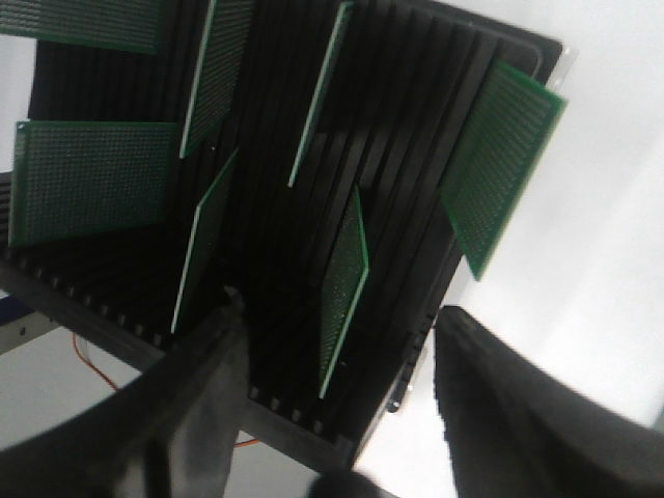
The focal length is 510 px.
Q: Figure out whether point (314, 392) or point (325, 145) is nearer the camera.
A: point (314, 392)
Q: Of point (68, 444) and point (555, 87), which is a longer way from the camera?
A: point (555, 87)
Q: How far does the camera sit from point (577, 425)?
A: approximately 6.9 centimetres
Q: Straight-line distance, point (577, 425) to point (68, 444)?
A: approximately 6.7 centimetres
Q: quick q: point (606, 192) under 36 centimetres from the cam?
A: yes
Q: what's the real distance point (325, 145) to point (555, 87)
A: approximately 10.6 centimetres
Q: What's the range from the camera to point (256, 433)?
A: approximately 20.6 centimetres
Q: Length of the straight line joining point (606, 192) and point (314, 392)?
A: approximately 15.7 centimetres
